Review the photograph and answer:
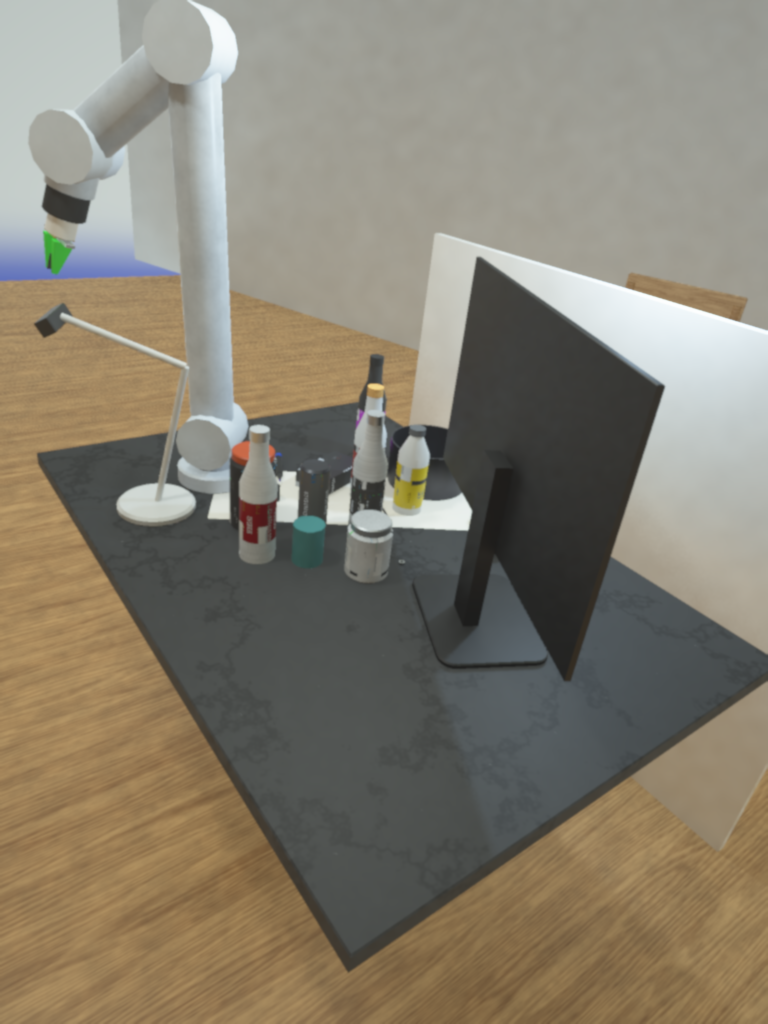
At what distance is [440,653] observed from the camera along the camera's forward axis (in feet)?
3.303

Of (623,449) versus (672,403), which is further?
(672,403)

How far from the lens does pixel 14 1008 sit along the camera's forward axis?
1100mm

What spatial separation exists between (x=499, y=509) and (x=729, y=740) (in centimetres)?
82.4

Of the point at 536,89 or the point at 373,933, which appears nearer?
the point at 373,933

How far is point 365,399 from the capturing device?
1.479m

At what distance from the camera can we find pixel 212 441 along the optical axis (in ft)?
4.273

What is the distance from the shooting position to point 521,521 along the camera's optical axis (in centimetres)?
91.2

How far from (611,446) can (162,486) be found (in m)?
0.841

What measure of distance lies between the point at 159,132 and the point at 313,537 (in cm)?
505.2

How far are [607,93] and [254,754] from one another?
3.493 m

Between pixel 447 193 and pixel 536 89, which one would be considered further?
pixel 447 193

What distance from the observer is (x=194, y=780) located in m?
1.496

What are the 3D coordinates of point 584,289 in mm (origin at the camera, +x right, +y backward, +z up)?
(413, -1442, 458)

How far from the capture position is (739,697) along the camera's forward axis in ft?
3.395

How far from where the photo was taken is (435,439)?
153.0 cm

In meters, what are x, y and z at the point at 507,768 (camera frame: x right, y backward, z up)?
(0.150, -0.853, -0.312)
